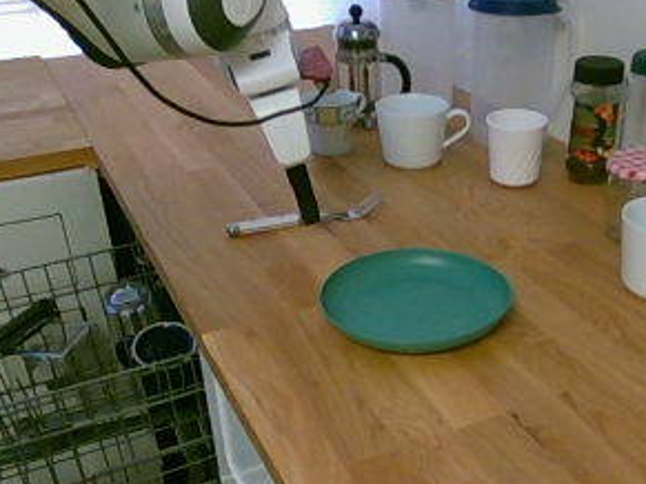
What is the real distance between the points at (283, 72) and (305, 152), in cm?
8.2
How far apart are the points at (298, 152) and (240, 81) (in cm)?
8.9
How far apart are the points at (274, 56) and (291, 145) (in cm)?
8.9
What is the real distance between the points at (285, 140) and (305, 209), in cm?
11.6
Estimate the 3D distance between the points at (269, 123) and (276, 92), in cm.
3.2
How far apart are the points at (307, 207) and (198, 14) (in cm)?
26.5
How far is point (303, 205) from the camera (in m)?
0.977
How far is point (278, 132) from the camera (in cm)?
87.5
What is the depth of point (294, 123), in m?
0.875
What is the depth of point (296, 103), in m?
0.868
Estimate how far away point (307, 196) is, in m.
0.971
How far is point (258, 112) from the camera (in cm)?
86.4
